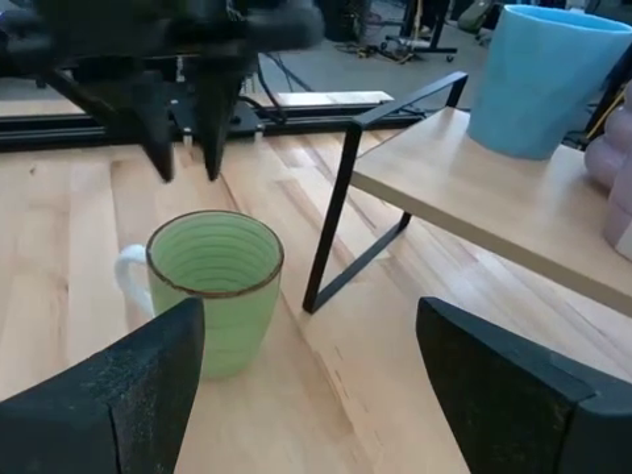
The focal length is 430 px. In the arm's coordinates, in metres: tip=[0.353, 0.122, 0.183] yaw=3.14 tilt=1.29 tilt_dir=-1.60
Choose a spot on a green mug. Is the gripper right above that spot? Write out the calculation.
Green mug: at (213, 254)
Spot straight below the gripper: below the picture
Gap right in the picture ≈ -0.046 m
Gap up in the picture ≈ 0.168 m
Picture right, in the arm's axes = (cos(yaw), sin(yaw)) = (cos(3.14), sin(3.14)) = (-1.000, 0.002)
Picture up, in the arm's axes = (-sin(yaw), cos(yaw)) = (-0.002, -1.000)
Move = gap right · picture right + gap up · picture up = -0.046 · (-1.000, 0.002) + 0.168 · (-0.002, -1.000) = (0.046, -0.168) m
Target = tip + move = (0.353, 0.122) + (0.046, -0.168) = (0.399, -0.046) m
Length of the move = √(0.046² + (-0.168)²) = 0.174 m
Lined up (within 0.02 m)? 0.174 ≥ 0.02, so no
